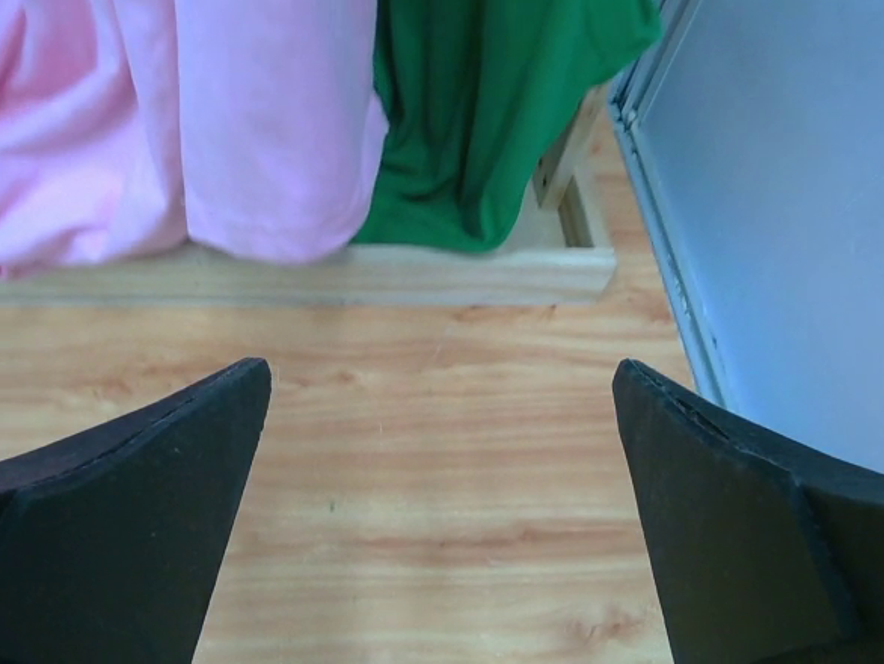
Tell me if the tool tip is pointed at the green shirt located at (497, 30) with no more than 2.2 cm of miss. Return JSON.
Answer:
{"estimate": false}
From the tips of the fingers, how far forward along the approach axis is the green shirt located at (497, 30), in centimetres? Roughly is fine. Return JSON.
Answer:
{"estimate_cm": 24}
